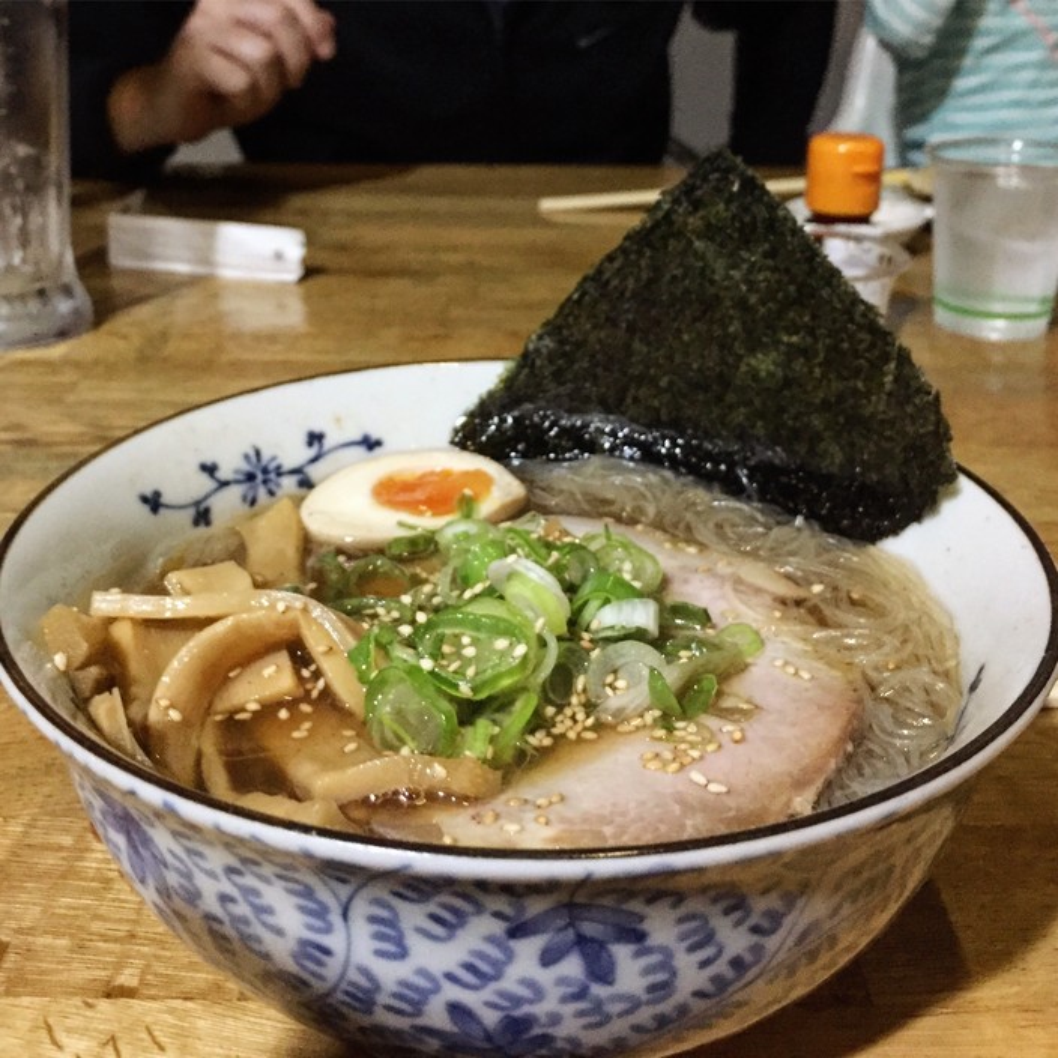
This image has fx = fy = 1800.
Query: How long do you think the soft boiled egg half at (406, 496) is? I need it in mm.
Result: 50 mm
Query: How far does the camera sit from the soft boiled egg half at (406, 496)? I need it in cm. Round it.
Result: 42 cm
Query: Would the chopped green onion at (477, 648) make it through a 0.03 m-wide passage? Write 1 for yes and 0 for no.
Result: 1
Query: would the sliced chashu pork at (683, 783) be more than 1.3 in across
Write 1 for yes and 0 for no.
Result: 1
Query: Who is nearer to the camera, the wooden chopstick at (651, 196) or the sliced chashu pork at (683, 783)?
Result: The sliced chashu pork
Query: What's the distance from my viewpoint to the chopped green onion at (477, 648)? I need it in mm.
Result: 333 mm
